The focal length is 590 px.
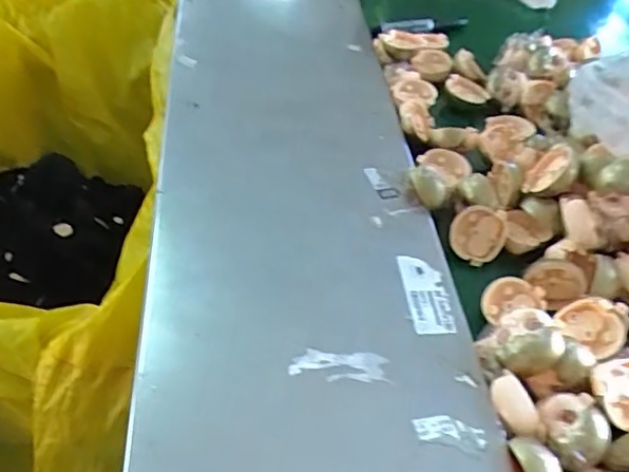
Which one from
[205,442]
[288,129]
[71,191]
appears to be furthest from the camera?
[71,191]

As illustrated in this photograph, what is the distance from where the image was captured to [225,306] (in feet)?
1.477

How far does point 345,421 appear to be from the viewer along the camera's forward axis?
37.7 cm

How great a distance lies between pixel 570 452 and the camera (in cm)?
36.7

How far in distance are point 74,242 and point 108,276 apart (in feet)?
0.240

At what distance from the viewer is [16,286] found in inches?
30.96

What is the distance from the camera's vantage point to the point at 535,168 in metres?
0.552

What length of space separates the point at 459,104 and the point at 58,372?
1.630 ft

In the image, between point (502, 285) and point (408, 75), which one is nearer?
point (502, 285)

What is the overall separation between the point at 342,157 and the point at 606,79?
10.10 inches

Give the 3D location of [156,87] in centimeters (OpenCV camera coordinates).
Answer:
(-20.8, -19.5, 80.3)

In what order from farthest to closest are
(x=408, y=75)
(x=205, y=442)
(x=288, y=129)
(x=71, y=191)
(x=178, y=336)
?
1. (x=71, y=191)
2. (x=408, y=75)
3. (x=288, y=129)
4. (x=178, y=336)
5. (x=205, y=442)

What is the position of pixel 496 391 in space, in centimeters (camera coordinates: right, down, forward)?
(12.5, 10.7, 39.7)

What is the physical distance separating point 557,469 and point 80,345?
41.3 cm

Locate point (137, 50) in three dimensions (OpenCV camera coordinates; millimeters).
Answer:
(-266, -277, 921)

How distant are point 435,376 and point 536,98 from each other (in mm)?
416

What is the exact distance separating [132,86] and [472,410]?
75.0 centimetres

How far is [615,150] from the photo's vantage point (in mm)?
509

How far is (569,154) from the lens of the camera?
1.706ft

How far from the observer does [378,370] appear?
40.8cm

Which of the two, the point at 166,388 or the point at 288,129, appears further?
the point at 288,129

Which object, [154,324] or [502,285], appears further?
[502,285]

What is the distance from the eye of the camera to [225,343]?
416 millimetres
